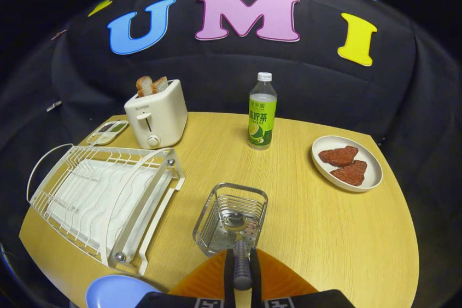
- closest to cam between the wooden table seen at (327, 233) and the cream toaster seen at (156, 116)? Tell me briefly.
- the wooden table
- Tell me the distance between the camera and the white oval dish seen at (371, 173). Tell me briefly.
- About 0.371 m from the camera.
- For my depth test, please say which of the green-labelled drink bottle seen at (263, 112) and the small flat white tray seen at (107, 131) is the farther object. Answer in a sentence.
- The small flat white tray is farther.
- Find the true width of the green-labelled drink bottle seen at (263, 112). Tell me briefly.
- Probably around 0.059 m.
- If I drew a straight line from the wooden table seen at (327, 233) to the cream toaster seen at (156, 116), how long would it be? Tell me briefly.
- Somewhere around 0.452 m.
